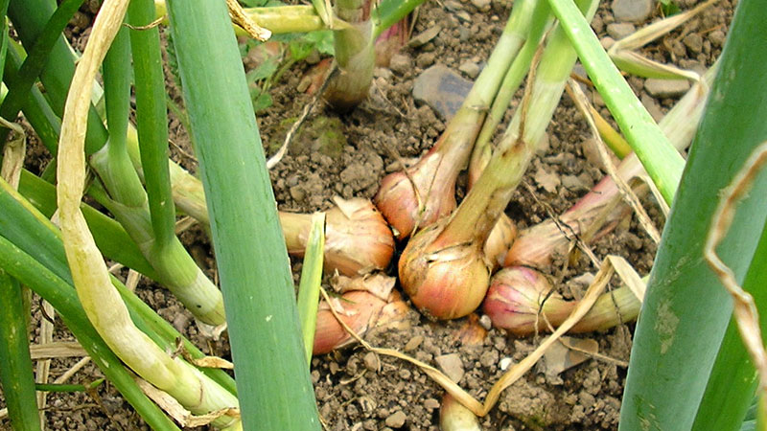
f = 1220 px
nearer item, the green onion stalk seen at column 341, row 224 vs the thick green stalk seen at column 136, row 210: thick green stalk
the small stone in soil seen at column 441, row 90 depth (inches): 25.2
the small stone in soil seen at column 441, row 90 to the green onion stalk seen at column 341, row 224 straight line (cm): 11.0
